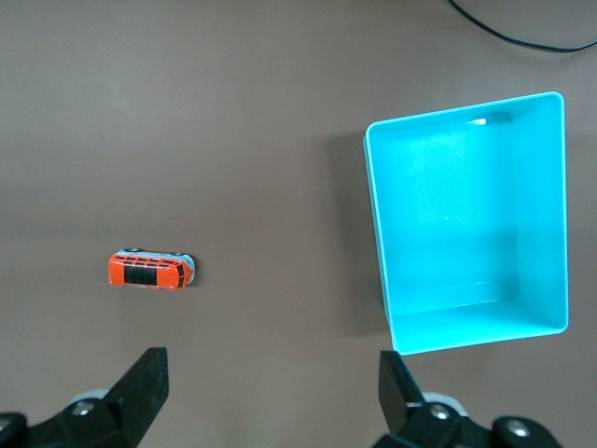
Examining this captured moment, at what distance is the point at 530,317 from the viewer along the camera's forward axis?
536mm

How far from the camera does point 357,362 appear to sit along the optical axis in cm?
62.0

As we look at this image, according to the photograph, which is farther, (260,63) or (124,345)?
(124,345)

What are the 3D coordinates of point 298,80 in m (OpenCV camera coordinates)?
(-0.004, -0.213, 0.529)

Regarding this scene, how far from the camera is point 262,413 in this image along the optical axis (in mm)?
645

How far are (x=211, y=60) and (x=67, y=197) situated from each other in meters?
0.315

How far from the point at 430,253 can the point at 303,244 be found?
0.669ft

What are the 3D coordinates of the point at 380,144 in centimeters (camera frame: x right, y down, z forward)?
(12.0, -12.3, 54.4)

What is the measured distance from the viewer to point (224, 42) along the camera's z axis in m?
0.520

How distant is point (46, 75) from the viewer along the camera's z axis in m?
0.535

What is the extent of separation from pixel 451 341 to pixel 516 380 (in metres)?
0.225

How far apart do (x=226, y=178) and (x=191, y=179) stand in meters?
0.054

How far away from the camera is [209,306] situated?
605mm

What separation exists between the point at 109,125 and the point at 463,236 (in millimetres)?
576

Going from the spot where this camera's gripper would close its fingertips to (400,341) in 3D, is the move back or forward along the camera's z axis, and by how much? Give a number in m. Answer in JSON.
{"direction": "forward", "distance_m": 0.364}

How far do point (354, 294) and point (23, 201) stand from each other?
556mm

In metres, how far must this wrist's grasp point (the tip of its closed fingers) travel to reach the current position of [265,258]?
0.424

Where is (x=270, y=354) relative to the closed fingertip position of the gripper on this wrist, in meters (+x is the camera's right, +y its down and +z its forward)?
(-0.042, 0.162, 0.457)

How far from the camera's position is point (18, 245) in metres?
0.589

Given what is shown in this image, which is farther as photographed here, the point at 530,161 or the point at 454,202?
the point at 454,202

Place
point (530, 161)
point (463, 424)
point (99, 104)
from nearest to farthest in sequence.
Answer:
point (463, 424)
point (530, 161)
point (99, 104)

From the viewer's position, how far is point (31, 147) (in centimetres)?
55.6

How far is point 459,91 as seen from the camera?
527 mm

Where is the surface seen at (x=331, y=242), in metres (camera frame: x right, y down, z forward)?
(0.049, 0.027, 0.578)

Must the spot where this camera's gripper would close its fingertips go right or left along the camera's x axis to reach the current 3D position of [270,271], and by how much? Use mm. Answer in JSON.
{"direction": "left", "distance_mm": 38}

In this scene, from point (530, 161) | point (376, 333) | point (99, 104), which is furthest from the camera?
point (376, 333)
